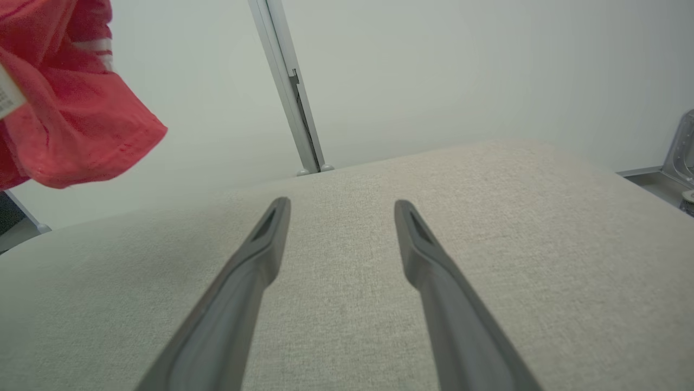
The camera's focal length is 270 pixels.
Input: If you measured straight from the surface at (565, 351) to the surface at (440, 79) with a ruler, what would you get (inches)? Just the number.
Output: 23.5
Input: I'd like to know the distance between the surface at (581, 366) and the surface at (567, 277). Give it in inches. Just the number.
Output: 2.7
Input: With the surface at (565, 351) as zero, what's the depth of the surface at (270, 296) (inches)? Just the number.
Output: 3.0
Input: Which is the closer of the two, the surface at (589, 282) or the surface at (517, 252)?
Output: surface at (589, 282)
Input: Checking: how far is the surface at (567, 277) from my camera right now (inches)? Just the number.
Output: 7.8
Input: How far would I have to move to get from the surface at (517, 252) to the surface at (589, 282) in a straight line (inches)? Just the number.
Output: 2.0
